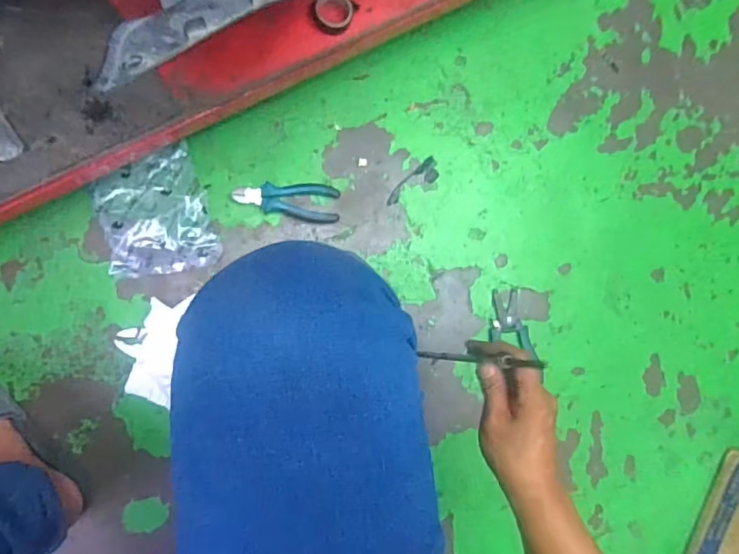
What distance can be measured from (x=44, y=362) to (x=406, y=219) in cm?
54.4

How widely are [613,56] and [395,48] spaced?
387mm

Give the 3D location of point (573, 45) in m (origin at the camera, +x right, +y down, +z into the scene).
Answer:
(0.347, -0.393, 0.858)

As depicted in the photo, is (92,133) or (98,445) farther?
(98,445)

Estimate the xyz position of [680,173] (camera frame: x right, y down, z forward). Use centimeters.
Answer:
(55.0, -18.3, 89.4)

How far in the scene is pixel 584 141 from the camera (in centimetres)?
85.3

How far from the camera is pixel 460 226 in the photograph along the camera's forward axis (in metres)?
0.806

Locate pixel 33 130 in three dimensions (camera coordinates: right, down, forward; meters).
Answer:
(-0.368, -0.161, 0.554)

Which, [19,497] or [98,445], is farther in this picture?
[98,445]

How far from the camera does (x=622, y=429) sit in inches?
33.97

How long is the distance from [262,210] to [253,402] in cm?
45.4

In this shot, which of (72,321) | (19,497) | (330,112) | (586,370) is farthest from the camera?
(586,370)

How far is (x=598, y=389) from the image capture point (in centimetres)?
85.2

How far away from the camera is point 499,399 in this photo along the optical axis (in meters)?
0.485

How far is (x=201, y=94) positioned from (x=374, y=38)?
0.238 m

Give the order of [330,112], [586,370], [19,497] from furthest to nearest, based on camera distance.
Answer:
[586,370]
[330,112]
[19,497]

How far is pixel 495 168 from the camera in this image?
2.691 feet

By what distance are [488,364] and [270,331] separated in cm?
25.8

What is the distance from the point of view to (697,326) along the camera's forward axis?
888mm

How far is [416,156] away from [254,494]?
598 mm

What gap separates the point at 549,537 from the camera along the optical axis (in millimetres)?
442

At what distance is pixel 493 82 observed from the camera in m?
0.826

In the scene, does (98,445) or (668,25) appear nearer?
(98,445)
